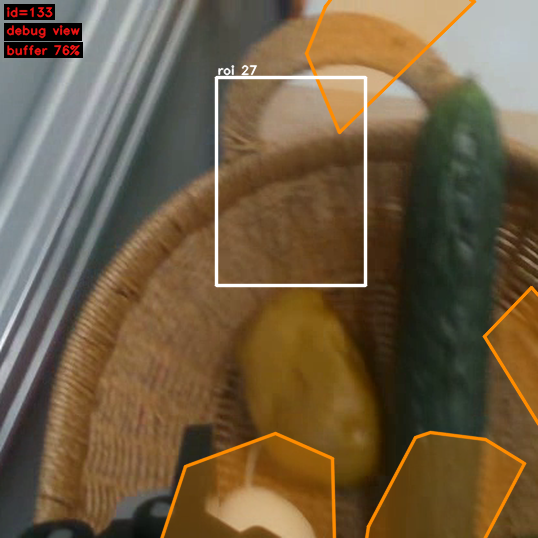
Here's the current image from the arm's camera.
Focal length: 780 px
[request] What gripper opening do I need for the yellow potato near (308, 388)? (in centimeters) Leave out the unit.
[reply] 5
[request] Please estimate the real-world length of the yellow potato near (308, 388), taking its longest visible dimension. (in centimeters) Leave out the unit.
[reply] 9
